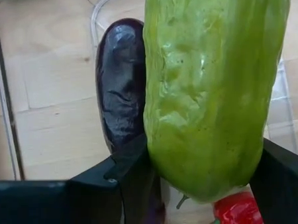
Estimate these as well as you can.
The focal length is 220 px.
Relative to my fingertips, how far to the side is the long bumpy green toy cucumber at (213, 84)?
right 0.001 meters
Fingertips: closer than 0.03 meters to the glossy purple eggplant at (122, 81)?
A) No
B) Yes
A
